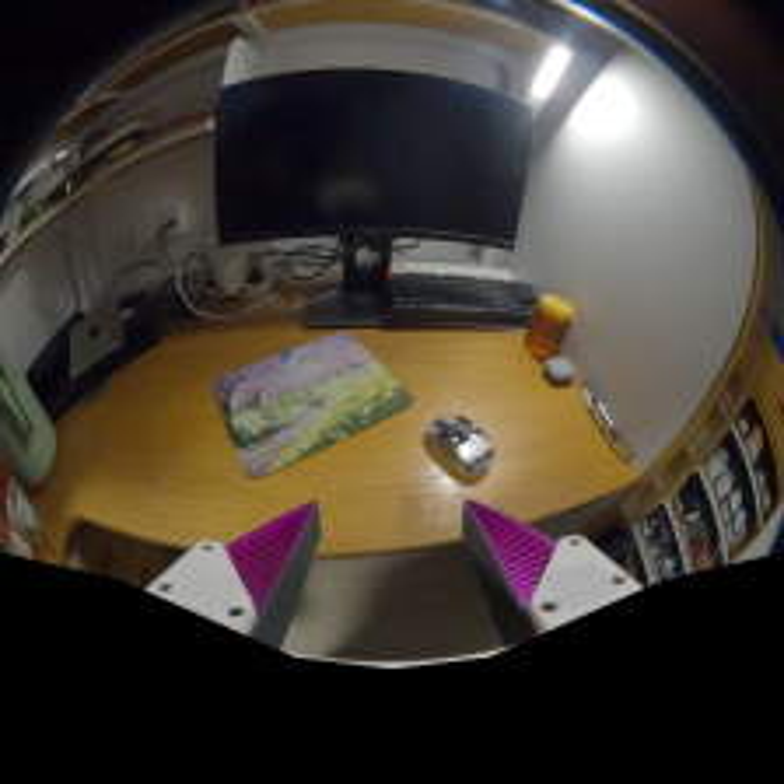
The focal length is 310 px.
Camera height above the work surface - 0.332 metres
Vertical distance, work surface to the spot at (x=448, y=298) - 0.057 metres
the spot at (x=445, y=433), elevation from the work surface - 0.023 metres
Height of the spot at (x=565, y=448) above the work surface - 0.000 metres
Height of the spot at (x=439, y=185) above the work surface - 0.283 metres
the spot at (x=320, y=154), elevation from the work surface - 0.330 metres
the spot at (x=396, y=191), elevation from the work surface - 0.264 metres
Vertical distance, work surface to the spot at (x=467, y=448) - 0.028 metres
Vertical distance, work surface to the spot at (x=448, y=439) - 0.024 metres
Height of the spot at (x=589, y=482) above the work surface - 0.000 metres
